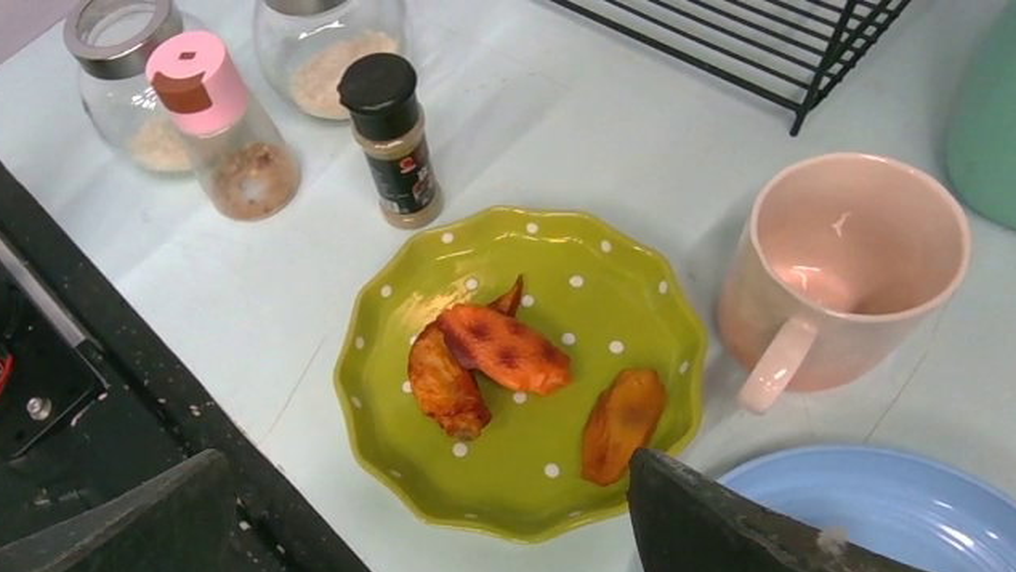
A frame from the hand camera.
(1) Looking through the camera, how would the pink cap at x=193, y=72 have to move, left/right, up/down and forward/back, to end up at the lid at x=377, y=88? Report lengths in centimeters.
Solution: right 10.2 cm, then down 1.9 cm, then back 2.2 cm
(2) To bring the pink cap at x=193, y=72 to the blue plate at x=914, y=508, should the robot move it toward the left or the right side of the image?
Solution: right
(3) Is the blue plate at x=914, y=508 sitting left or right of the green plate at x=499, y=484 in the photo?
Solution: right
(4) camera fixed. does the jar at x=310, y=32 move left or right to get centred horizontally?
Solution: right
